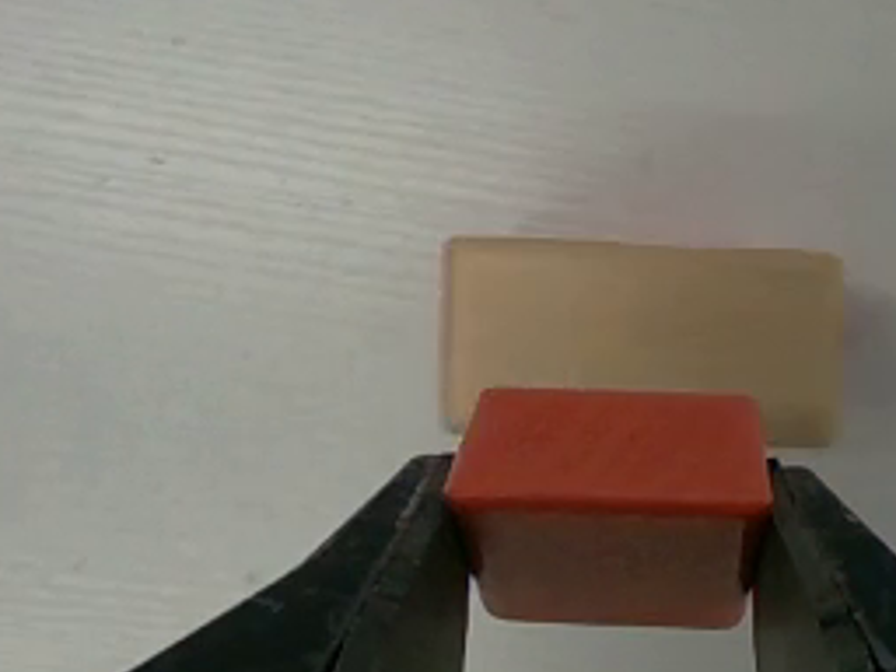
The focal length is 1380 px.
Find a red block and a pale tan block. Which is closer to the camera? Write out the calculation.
Red block: pixel (607, 505), depth ≈ 13.1 cm
Pale tan block: pixel (537, 313), depth ≈ 20.3 cm
Compare the depths: 13.1 < 20.3
Answer: red block
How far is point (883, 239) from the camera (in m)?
0.293
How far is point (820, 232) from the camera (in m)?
0.293
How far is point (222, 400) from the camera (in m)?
0.291
